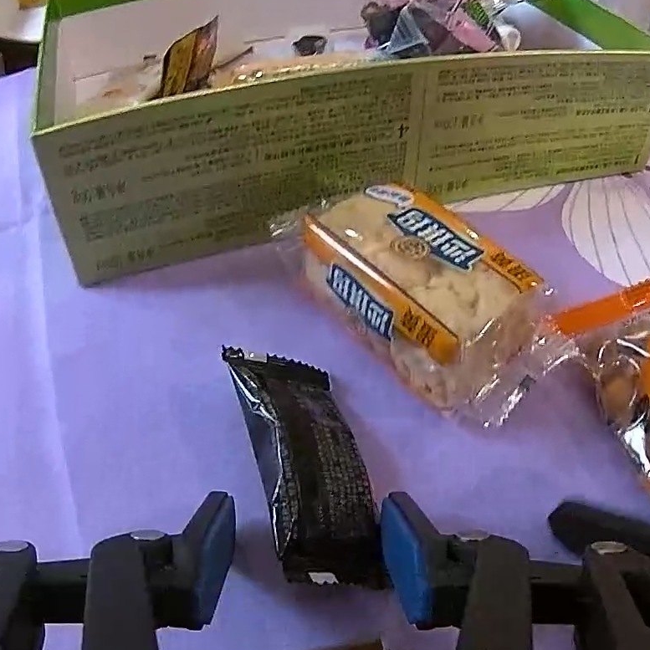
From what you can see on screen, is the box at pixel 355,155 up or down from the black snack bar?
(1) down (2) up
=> (2)
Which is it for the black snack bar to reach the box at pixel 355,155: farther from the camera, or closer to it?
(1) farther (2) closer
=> (1)
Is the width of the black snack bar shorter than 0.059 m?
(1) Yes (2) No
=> (1)
